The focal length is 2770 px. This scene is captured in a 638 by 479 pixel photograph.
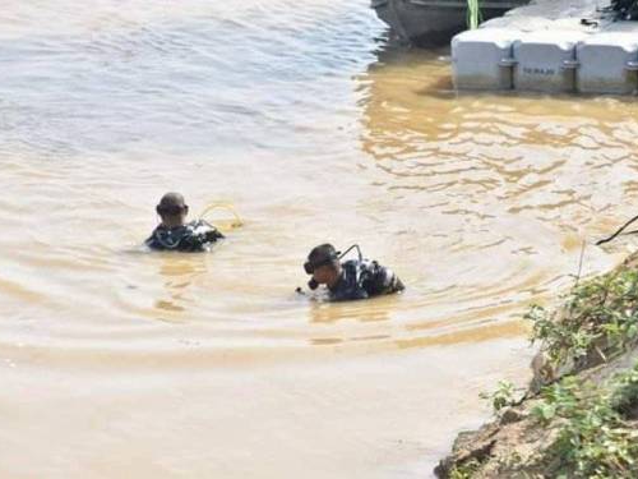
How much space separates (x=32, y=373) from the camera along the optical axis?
1432 centimetres

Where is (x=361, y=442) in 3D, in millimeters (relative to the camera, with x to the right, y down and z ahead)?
(188, 891, 12180)

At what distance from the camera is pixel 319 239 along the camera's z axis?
20.1m

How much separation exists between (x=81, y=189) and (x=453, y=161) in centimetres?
360

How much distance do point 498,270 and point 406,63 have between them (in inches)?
634

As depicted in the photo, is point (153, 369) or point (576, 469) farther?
point (153, 369)

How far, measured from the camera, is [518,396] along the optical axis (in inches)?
493

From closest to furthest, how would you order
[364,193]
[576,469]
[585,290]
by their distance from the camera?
[576,469] → [585,290] → [364,193]

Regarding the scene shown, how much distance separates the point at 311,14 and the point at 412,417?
27118 mm

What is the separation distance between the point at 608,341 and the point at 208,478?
181cm

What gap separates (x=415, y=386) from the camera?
1378 centimetres

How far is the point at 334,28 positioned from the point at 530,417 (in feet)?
93.4

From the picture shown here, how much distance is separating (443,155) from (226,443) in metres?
13.0

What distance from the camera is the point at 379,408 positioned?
43.0 feet

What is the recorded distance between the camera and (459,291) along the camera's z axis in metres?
17.3

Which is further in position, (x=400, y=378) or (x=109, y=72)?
(x=109, y=72)

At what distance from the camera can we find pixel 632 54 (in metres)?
28.7

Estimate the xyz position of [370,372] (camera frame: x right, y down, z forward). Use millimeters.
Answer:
(264, 678, 14181)

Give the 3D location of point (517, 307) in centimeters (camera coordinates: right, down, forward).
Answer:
(118, 40, 1644)

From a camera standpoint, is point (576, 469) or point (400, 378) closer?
point (576, 469)

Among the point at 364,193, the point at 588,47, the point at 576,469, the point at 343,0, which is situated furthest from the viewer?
the point at 343,0

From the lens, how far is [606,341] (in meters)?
11.1

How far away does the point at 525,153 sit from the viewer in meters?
24.8
